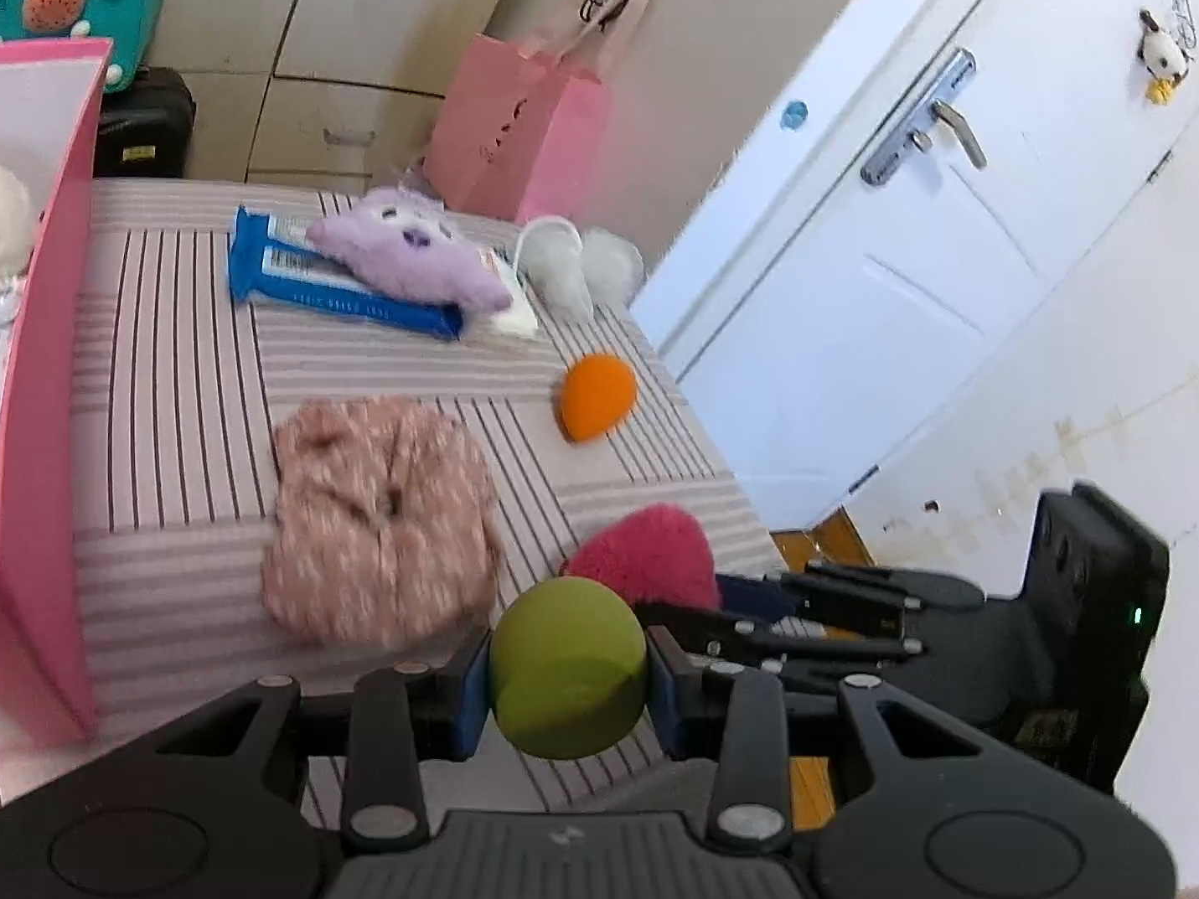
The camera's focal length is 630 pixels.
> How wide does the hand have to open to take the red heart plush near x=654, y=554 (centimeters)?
3.7 cm or so.
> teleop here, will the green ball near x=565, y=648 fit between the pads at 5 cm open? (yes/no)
Yes
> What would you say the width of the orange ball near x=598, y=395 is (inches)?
Looks like 1.7 in.
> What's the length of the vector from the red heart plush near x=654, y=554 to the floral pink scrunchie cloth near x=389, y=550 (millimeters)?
Somewhere around 102 mm.
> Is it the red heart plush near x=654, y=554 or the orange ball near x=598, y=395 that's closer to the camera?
That would be the red heart plush.
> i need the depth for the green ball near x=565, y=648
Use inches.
4.9 in from the camera.
